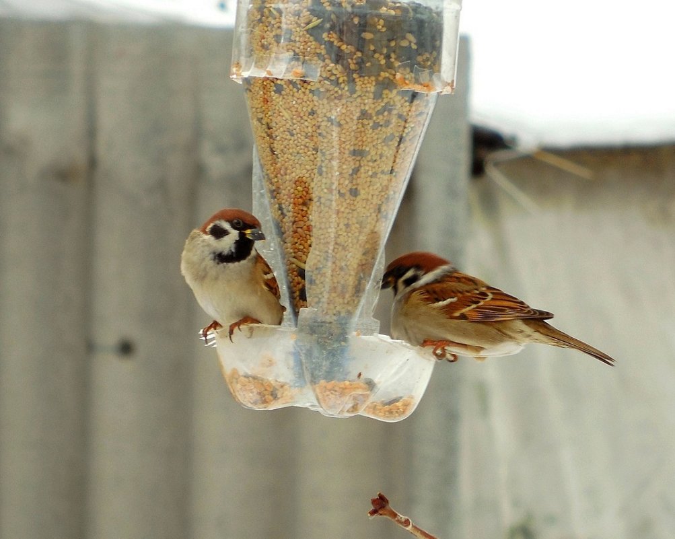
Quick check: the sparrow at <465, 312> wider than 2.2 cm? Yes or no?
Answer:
Yes
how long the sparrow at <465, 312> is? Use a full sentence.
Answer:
From one end to the other, the sparrow at <465, 312> is roughly 12.8 cm.
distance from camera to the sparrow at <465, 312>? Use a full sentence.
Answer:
The photo places the sparrow at <465, 312> at a depth of 78.4 cm.
